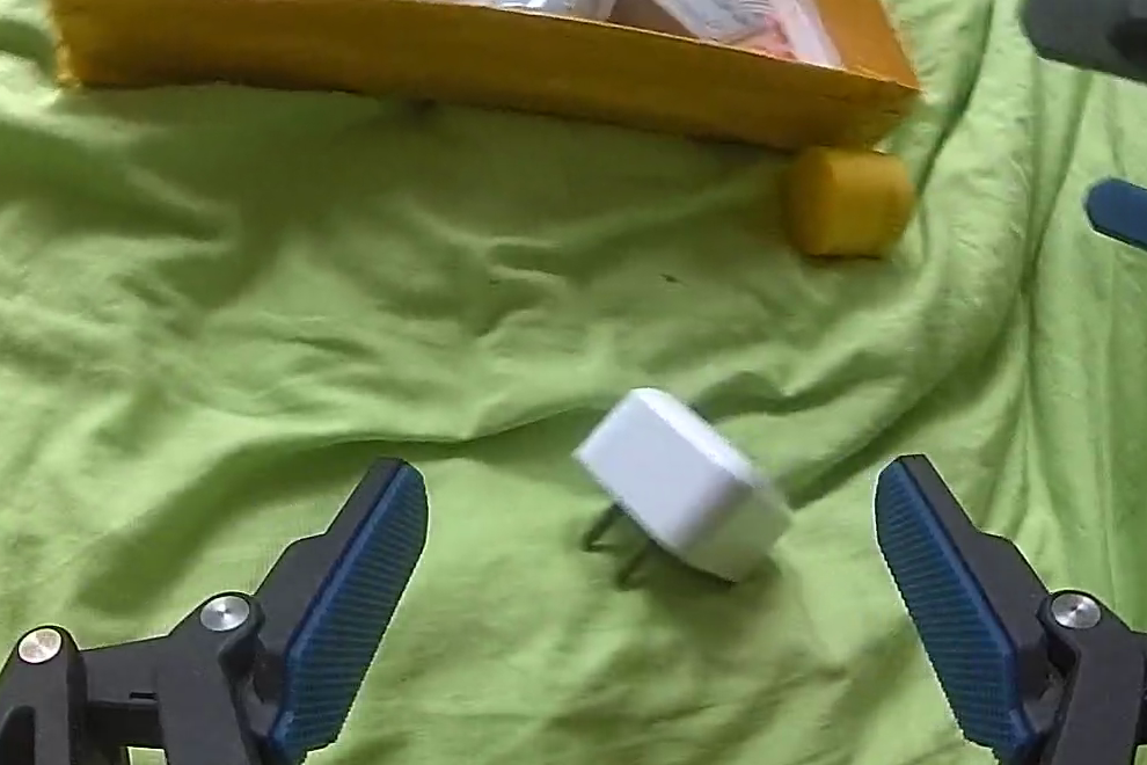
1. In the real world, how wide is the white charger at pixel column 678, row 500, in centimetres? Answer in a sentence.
The white charger at pixel column 678, row 500 is approximately 2.6 centimetres in width.
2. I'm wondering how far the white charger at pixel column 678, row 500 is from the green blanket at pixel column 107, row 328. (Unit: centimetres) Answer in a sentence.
The distance separating the green blanket at pixel column 107, row 328 and the white charger at pixel column 678, row 500 is roughly 14.5 centimetres.
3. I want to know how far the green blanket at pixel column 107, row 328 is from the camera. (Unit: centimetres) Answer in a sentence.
The green blanket at pixel column 107, row 328 appears at a camera distance of 14.2 centimetres.
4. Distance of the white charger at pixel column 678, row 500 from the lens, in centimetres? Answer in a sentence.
The white charger at pixel column 678, row 500 is at a depth of 13.8 centimetres.
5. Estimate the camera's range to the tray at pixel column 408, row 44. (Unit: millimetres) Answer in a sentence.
The camera is separated from the tray at pixel column 408, row 44 by 197 millimetres.
